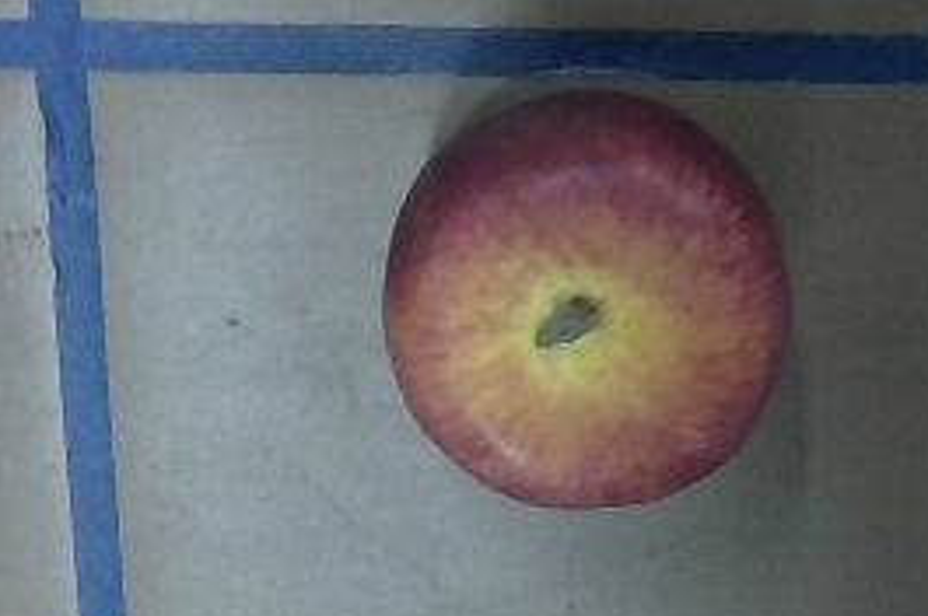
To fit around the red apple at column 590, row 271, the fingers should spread 6.9 cm.
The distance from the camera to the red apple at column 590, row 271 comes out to 27.3 cm.
